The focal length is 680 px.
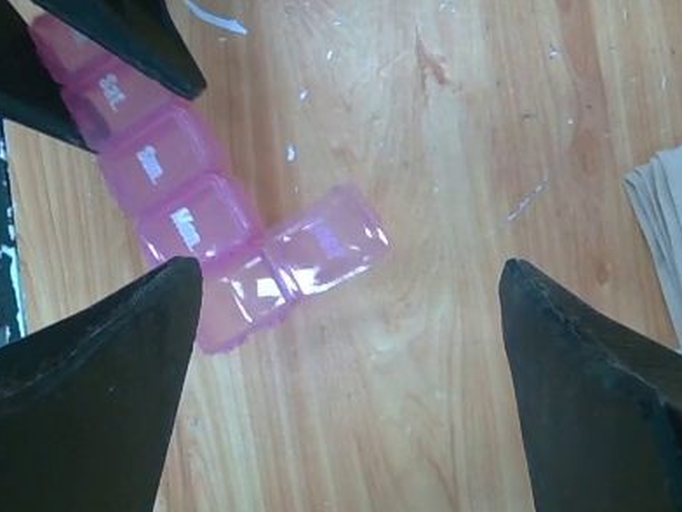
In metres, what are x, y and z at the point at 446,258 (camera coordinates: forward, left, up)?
(0.286, -0.045, -0.001)

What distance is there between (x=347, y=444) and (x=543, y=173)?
0.469 feet

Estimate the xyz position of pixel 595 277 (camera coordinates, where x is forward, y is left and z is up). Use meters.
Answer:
(0.275, -0.105, -0.009)

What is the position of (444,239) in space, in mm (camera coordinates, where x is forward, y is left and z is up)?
(286, -44, 7)

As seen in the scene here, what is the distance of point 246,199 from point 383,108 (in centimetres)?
7.9

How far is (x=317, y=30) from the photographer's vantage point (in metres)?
0.290

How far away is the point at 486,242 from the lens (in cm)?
28.3

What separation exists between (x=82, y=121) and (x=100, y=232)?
80 millimetres

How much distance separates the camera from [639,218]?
26.4cm

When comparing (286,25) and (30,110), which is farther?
(286,25)

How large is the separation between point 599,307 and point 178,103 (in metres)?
0.184

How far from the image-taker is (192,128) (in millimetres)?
238

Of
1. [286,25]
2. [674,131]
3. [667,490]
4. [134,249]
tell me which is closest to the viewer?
[667,490]

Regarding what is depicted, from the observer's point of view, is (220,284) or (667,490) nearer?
(667,490)

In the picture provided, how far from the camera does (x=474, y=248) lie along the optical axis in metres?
0.284

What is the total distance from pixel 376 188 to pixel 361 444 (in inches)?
4.32

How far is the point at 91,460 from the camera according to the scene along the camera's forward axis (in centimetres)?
10.0

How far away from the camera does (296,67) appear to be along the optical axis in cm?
29.3

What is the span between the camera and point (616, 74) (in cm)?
26.7

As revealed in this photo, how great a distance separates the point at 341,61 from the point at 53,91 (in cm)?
11.6

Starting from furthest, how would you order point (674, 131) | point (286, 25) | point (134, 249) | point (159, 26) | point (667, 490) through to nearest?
1. point (134, 249)
2. point (286, 25)
3. point (674, 131)
4. point (159, 26)
5. point (667, 490)

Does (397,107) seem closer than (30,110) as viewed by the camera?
No

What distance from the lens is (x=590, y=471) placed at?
90mm
